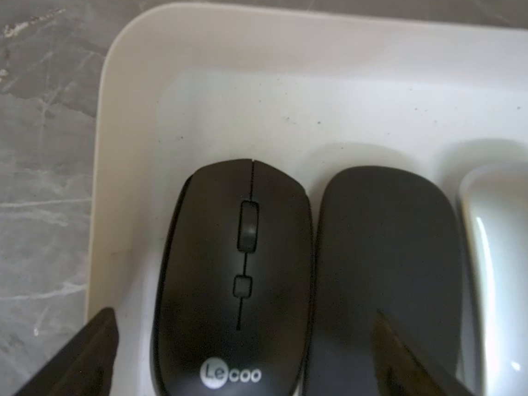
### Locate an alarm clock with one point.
I can't find the alarm clock in this picture.

### Is there a black Lecoo mouse in this image?
yes

